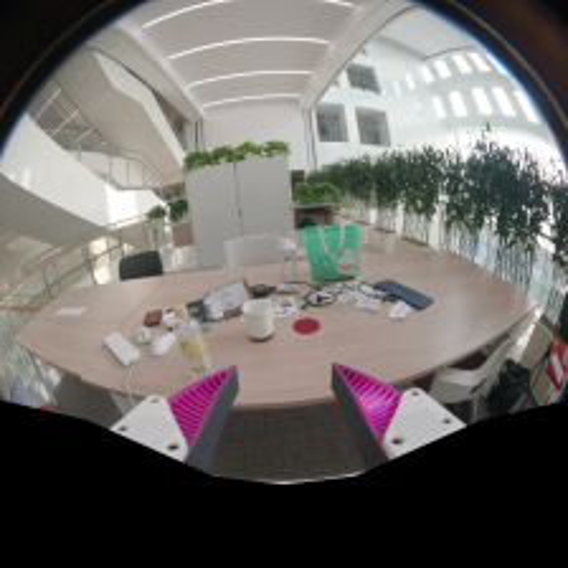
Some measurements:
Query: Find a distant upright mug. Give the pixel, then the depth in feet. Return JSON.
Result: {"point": [262, 320], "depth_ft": 2}
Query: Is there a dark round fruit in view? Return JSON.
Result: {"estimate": false}
